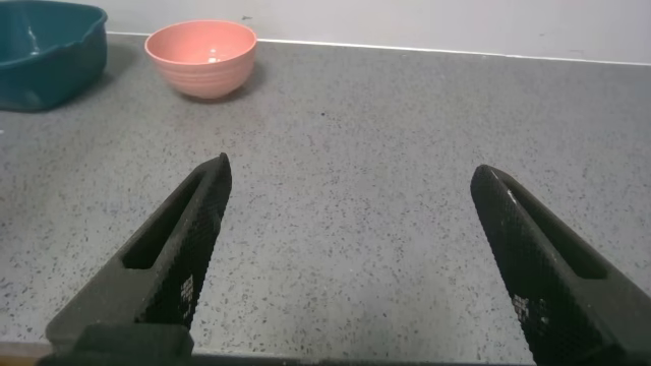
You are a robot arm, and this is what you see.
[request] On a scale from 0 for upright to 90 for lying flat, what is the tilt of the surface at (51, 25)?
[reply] 23°
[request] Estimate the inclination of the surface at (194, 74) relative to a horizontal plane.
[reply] 74°
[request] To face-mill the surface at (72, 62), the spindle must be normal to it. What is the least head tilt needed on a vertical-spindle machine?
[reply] 75°
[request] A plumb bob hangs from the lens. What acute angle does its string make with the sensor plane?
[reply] 45°
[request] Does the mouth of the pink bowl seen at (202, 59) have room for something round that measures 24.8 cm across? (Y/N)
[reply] N
